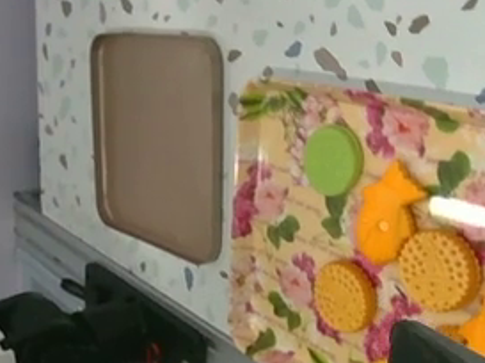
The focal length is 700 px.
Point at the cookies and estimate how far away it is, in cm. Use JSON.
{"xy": [437, 269], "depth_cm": 39.1}
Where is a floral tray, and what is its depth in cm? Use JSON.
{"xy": [272, 210], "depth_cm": 51.1}
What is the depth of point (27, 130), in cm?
86.6
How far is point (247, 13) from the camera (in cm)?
49.8
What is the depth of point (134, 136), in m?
0.645
